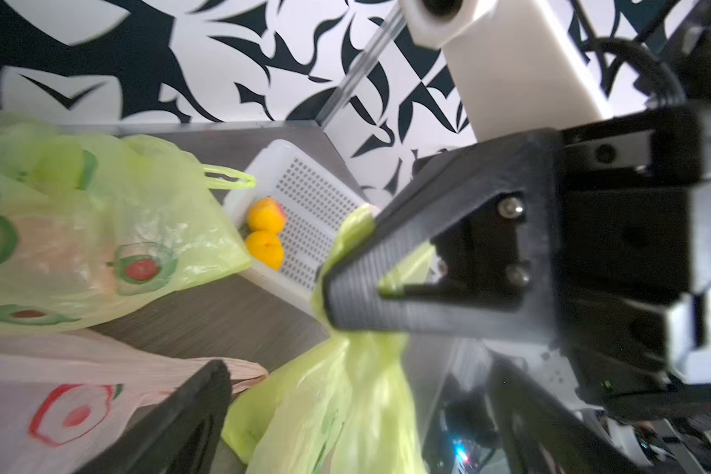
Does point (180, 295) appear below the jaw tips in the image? No.
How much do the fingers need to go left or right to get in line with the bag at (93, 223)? For the bag at (93, 223): 7.7in to the left.
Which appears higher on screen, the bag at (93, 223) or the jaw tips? The bag at (93, 223) is higher in the picture.
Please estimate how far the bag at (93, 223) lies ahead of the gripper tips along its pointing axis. Around 4.7in to go.
